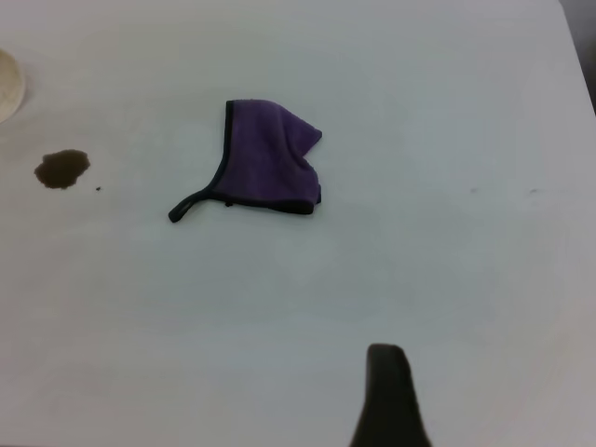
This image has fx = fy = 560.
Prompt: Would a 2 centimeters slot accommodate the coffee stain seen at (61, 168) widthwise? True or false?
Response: False.

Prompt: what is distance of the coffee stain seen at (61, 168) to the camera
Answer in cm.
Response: About 58.5 centimeters from the camera.

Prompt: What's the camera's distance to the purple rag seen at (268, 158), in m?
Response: That's 0.583 meters.

